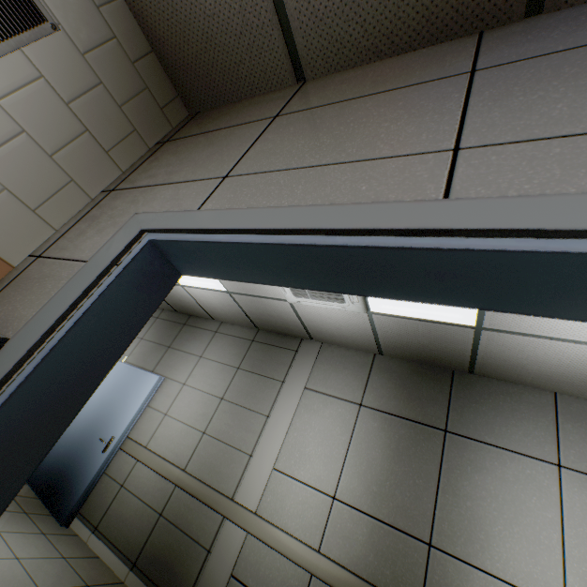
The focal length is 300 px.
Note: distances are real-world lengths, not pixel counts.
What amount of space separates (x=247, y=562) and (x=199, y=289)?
10.8 feet

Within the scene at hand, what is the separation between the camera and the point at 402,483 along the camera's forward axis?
301cm

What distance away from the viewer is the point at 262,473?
11.5 ft

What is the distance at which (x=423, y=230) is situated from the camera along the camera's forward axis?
63 cm

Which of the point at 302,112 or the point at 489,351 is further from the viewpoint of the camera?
the point at 489,351

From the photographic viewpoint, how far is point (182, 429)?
14.0ft

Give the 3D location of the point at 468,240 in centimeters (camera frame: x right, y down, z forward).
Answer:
(35, -11, 59)

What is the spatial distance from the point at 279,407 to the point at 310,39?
369 cm

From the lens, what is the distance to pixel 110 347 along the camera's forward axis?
1.01 metres

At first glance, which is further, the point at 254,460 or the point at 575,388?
the point at 254,460

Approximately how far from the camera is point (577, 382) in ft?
9.03

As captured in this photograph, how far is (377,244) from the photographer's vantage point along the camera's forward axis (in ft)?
2.21

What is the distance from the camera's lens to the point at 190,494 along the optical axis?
3617 mm

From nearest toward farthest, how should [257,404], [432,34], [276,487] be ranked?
[432,34] → [276,487] → [257,404]

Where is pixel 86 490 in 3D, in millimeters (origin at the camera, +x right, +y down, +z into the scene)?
(-2713, 2588, 3960)

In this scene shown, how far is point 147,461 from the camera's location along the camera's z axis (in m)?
4.09

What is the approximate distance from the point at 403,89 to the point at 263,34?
88cm

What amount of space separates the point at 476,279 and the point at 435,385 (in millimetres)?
3276

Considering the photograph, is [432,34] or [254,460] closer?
[432,34]

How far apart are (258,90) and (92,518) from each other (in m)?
5.22

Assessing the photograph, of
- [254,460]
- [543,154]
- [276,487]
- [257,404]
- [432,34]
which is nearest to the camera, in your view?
[543,154]

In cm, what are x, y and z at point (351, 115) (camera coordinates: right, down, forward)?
(22, -68, 114)

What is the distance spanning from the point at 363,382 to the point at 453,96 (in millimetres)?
3338
